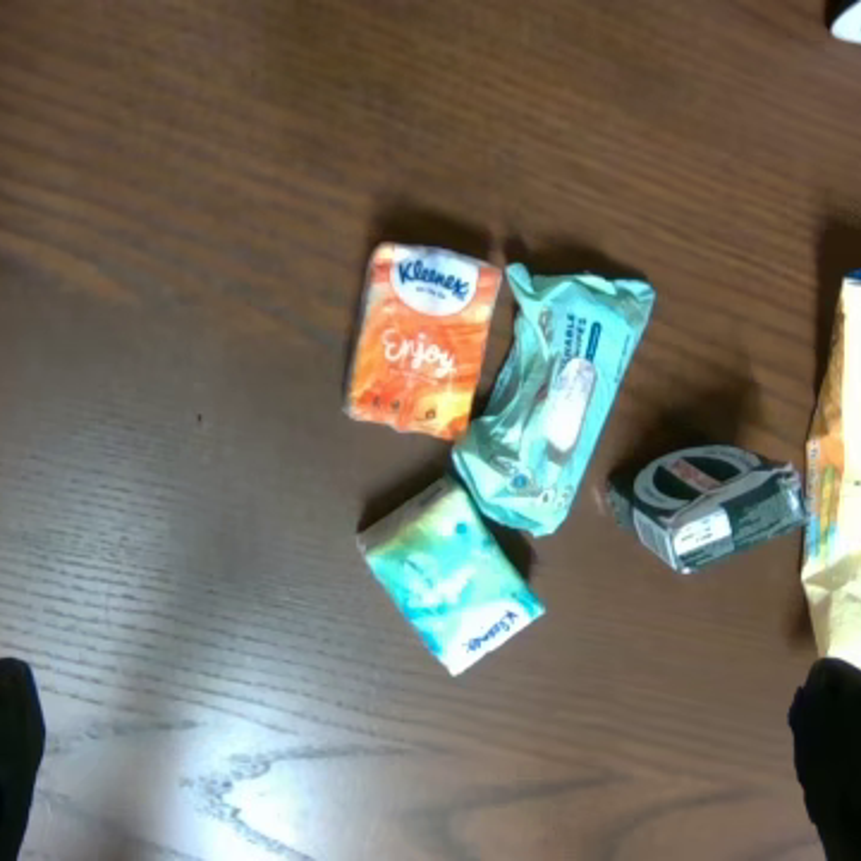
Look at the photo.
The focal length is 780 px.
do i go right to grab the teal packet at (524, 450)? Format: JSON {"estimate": true}
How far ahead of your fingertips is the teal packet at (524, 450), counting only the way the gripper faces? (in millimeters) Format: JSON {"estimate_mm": 221}
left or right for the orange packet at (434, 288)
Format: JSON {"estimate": "right"}
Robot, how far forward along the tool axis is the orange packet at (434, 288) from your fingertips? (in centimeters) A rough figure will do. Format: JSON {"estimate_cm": 24}
